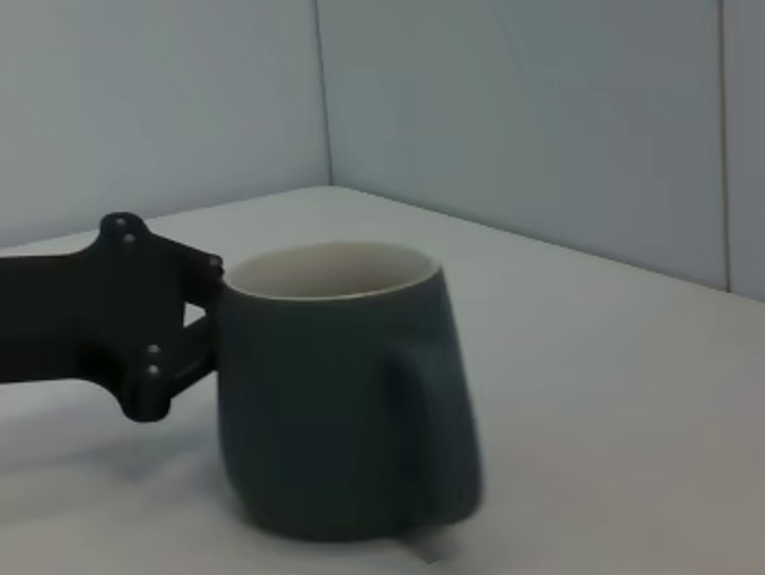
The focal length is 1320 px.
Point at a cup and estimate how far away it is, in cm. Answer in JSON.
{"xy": [350, 442], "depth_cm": 44.7}
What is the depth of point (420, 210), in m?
0.91
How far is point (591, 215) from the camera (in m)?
0.77
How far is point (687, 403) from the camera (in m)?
0.56
